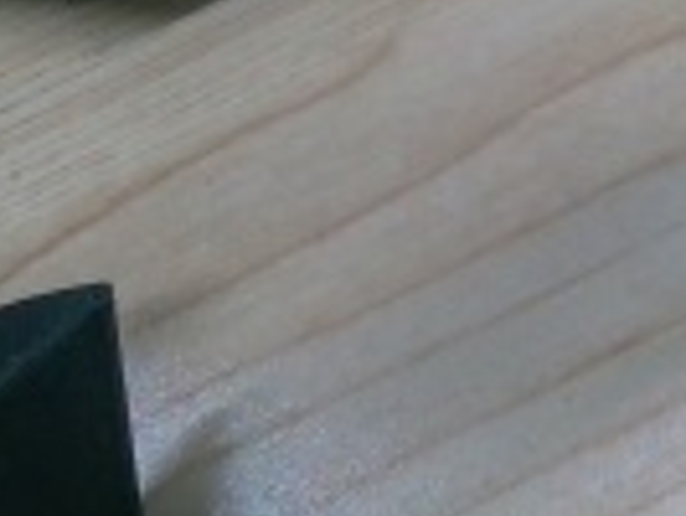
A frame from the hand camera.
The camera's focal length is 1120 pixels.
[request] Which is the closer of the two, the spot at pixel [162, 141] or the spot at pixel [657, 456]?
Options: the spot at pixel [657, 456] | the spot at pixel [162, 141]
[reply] the spot at pixel [657, 456]
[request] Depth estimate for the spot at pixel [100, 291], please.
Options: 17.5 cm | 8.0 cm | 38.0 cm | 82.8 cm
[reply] 8.0 cm
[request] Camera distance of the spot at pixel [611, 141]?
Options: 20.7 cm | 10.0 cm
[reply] 10.0 cm
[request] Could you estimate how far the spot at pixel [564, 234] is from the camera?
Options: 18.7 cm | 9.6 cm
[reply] 9.6 cm
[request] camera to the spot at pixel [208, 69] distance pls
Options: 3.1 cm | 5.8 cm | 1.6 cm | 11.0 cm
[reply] 11.0 cm
